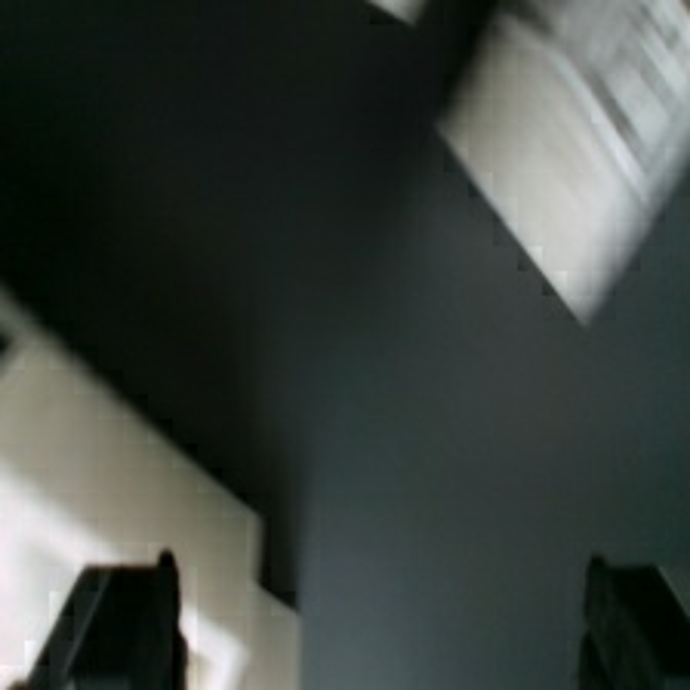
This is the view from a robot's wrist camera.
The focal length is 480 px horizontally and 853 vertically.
Question: What's the depth to pixel (485, 469)? Roughly is fine. Say it as you would aloud.
Answer: Six inches

Question: What's the depth to pixel (29, 509)? Roughly is fine. Say it as you would aloud.
Answer: Four inches

Question: What's the depth to pixel (485, 565)? Roughly is fine. Say it as you would aloud.
Answer: Six inches

Question: What's the depth to pixel (251, 312)? Roughly is fine. Say it as you would aloud.
Answer: Five inches

